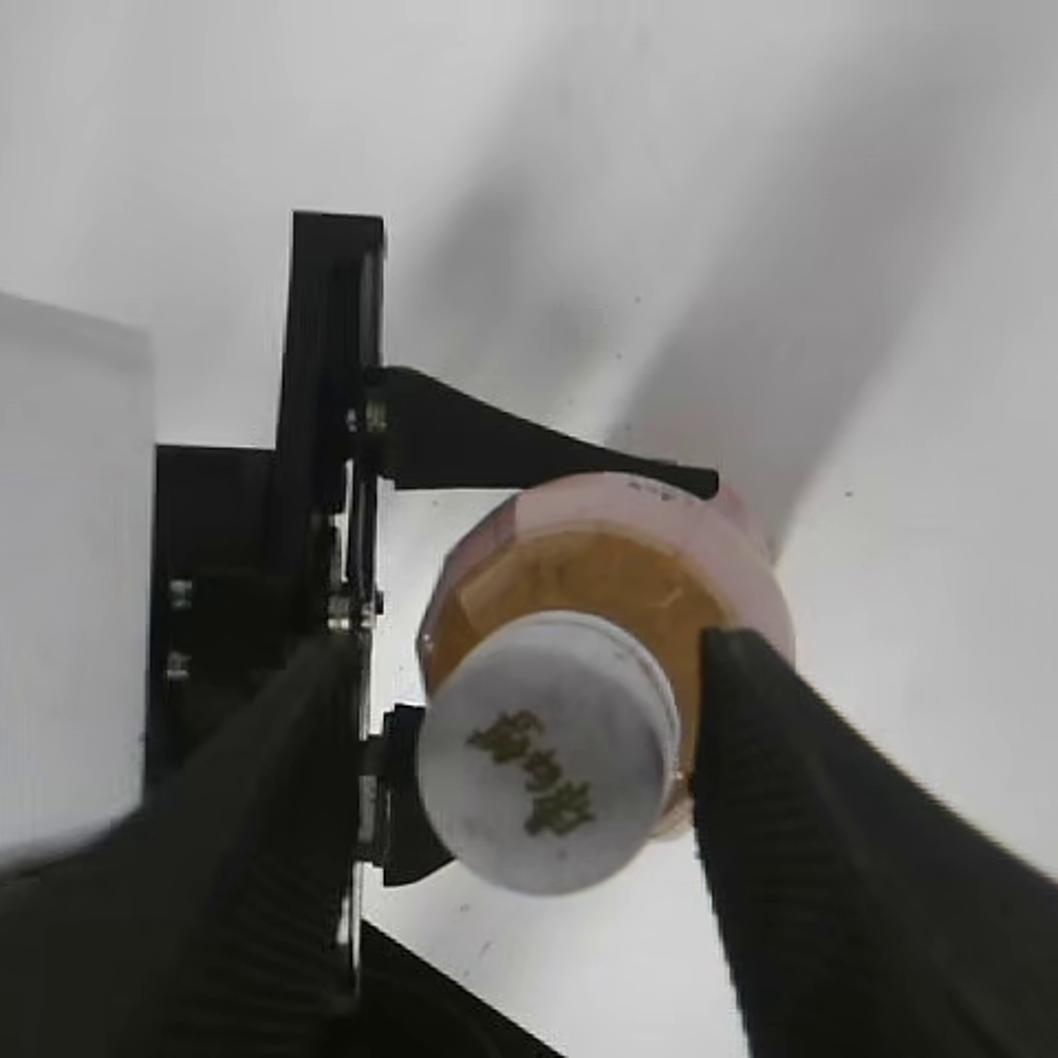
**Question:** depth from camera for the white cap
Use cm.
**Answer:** Approx. 12.6 centimeters.

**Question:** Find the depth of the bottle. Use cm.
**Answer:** Approx. 16.6 centimeters.

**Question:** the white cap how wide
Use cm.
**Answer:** Approx. 2.9 centimeters.

